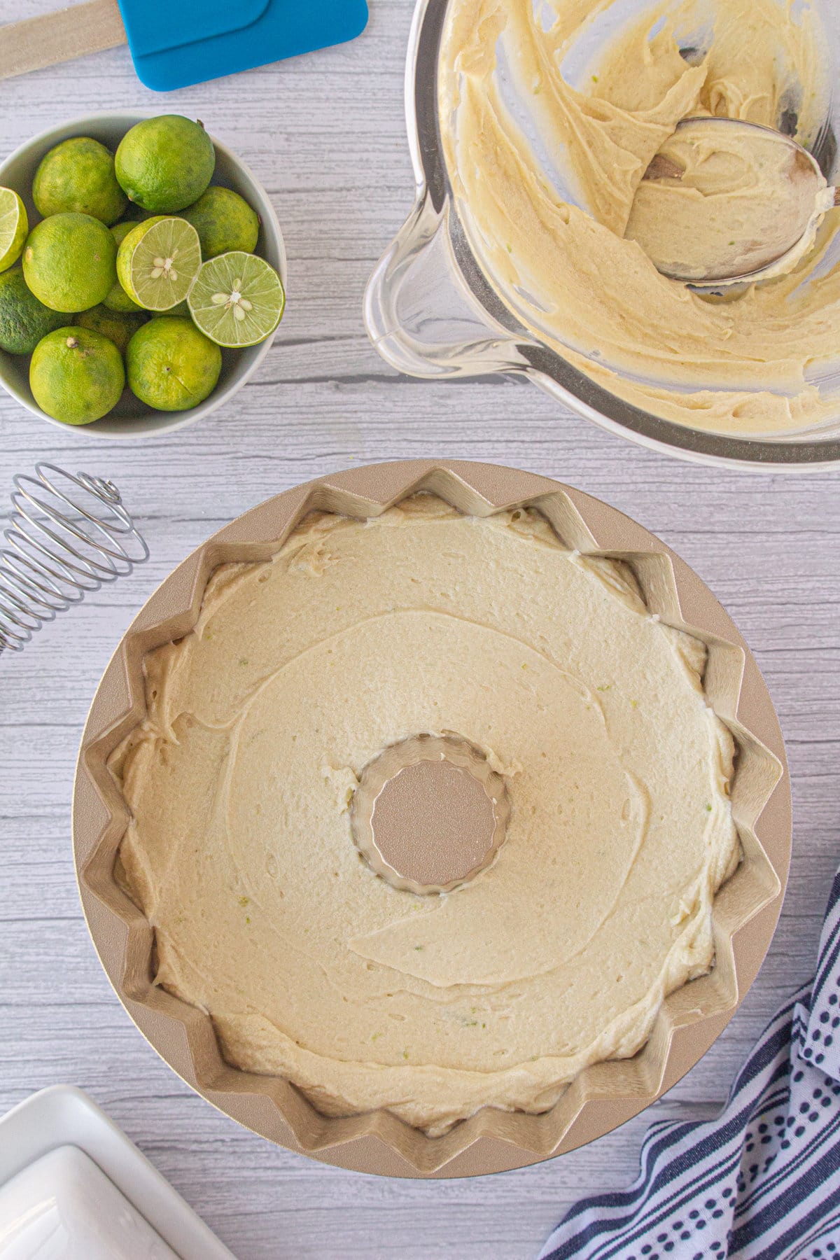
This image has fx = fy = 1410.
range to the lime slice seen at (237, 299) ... 53.0 centimetres.
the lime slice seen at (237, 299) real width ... 3.6 centimetres.
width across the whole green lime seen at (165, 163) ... 3.6 centimetres.
